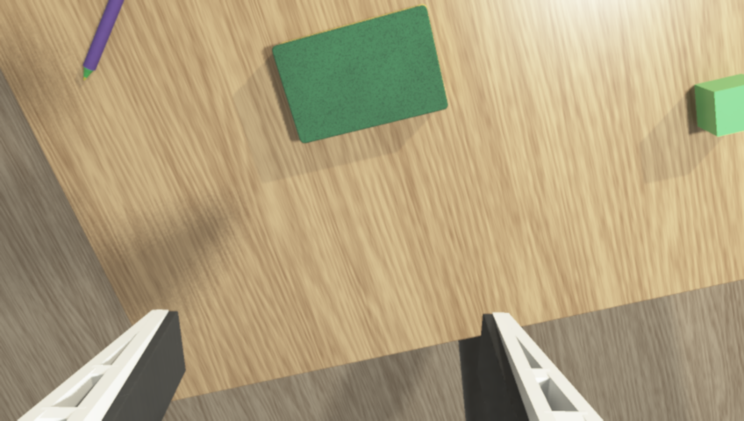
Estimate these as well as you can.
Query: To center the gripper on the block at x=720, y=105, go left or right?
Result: Right
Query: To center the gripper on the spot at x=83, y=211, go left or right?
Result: Left
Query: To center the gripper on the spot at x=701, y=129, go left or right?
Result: Right
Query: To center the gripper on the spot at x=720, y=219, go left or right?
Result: Right
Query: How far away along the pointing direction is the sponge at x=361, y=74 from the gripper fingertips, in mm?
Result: 273 mm
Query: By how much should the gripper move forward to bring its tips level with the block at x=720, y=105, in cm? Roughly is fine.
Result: 25 cm
